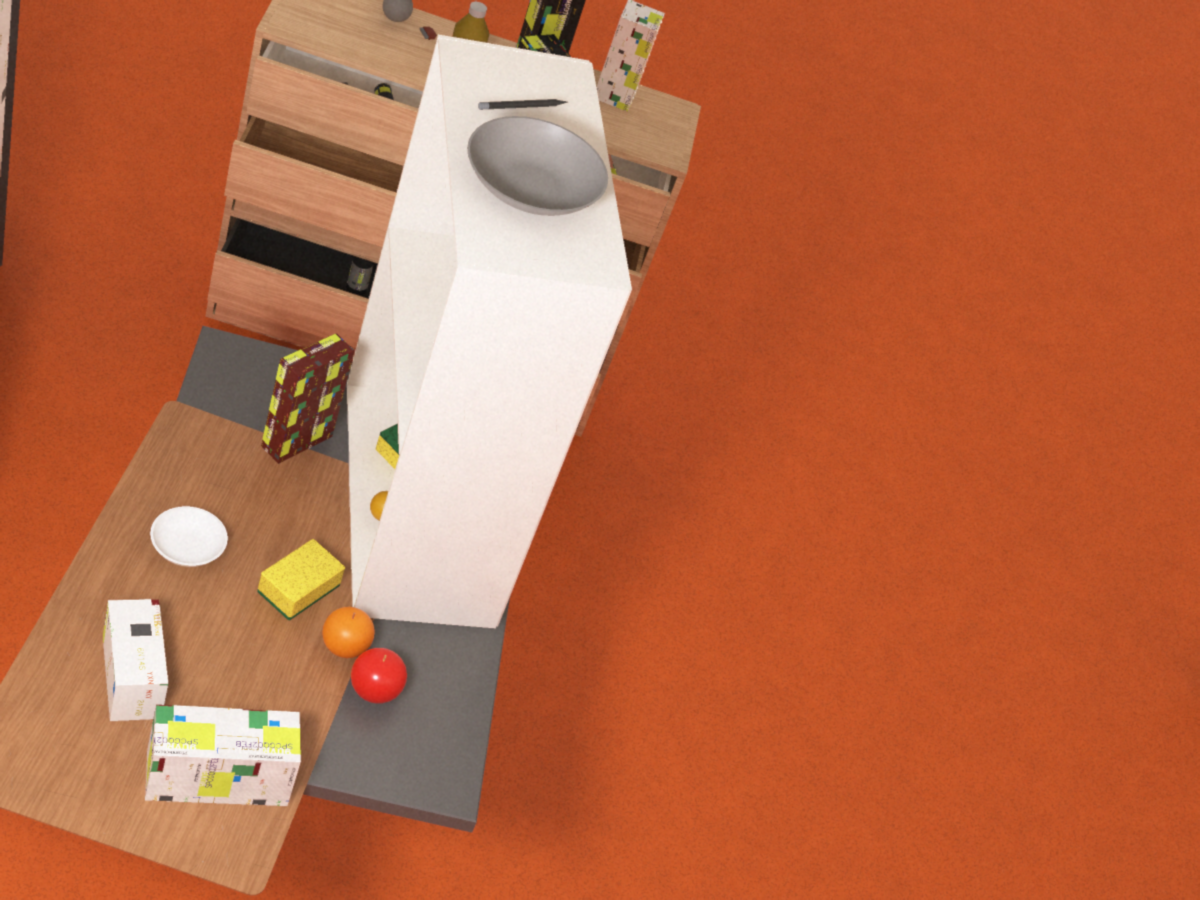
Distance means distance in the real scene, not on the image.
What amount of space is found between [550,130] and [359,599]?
65.7cm

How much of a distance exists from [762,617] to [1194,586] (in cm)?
108.5

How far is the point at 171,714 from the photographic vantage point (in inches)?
82.23

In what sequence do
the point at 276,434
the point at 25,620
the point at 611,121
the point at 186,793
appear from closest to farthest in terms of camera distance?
the point at 186,793
the point at 276,434
the point at 25,620
the point at 611,121

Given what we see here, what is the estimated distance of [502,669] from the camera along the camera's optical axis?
340.4 centimetres

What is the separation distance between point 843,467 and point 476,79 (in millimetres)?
2032

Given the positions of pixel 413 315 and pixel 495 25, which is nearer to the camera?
pixel 413 315

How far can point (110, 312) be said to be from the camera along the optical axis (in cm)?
373.4

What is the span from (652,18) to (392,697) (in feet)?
5.141

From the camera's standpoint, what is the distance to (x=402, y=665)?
2.280 m

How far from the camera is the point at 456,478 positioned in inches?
86.48

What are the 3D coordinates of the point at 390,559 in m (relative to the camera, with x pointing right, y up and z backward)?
(-0.261, -0.137, -2.297)

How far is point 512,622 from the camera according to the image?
11.436 feet

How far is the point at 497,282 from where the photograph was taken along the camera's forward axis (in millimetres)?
1968

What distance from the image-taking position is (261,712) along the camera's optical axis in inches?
83.61

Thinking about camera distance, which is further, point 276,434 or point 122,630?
point 276,434

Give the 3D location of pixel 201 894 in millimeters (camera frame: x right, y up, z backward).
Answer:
(-635, -709, -2936)
